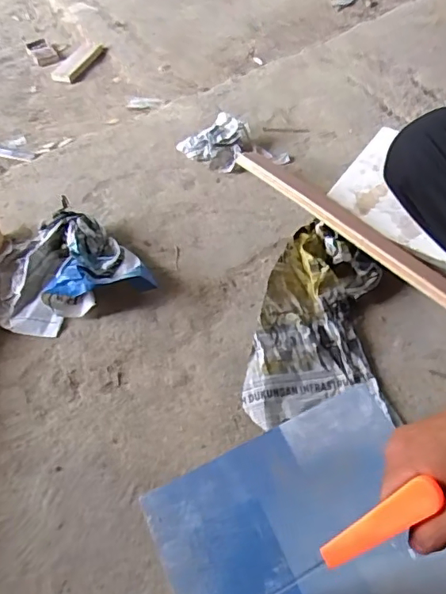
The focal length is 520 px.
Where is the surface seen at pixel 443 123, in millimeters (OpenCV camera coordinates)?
(235, -184, 548)

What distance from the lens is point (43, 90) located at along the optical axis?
120.9 cm

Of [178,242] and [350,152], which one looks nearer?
[178,242]

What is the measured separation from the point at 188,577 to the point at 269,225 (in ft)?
1.803

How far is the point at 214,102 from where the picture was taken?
108.1 cm

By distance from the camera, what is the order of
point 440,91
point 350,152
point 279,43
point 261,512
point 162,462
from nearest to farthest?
point 261,512, point 162,462, point 350,152, point 440,91, point 279,43

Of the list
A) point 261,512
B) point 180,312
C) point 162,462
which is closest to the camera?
point 261,512

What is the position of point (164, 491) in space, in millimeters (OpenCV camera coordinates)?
(-59, 197, 530)

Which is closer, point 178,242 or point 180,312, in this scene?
point 180,312

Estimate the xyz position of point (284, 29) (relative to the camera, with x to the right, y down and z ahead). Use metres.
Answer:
(0.158, -0.675, 1.318)

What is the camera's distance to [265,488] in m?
0.530

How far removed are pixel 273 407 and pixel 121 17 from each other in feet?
3.850

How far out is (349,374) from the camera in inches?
27.15

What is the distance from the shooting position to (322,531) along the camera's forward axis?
1.654ft

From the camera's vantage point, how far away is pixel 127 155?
99.8cm

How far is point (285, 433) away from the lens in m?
0.557

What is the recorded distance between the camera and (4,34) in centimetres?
138.9

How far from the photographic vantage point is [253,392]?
26.94 inches

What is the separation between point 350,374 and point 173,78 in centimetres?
84.8

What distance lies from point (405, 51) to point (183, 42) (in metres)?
0.528

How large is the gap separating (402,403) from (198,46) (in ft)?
3.317

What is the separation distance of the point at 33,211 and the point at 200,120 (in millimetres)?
370

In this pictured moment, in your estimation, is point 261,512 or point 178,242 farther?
point 178,242
